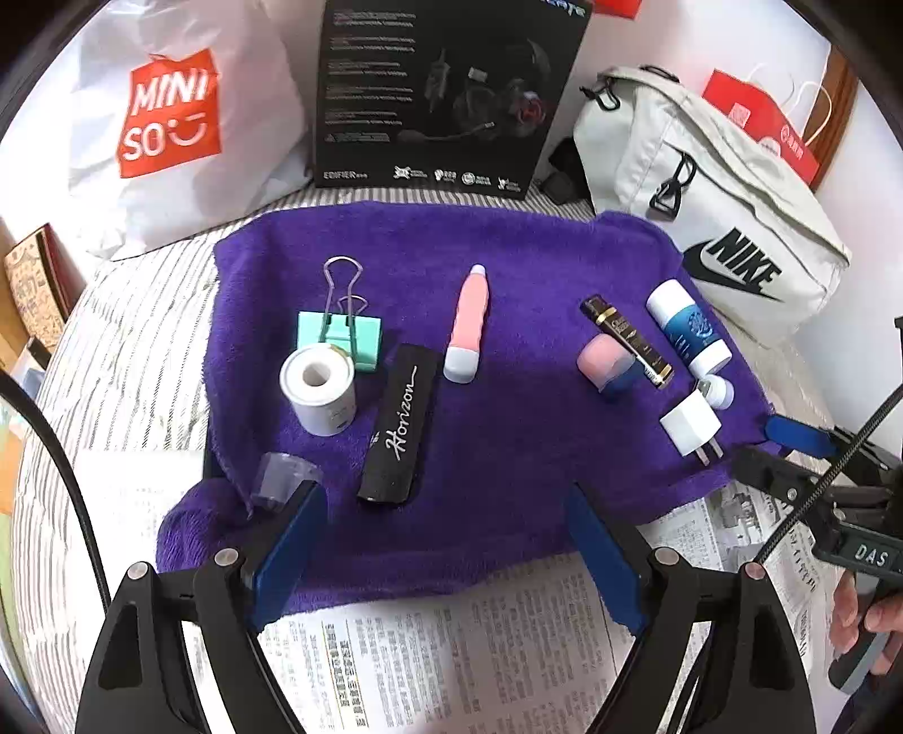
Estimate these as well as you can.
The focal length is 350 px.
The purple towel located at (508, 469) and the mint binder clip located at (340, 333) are 4.0in apart.
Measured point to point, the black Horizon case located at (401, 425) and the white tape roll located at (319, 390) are 1.5in apart.
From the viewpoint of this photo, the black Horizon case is 5.7in away.
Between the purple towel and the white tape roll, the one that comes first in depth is the white tape roll.
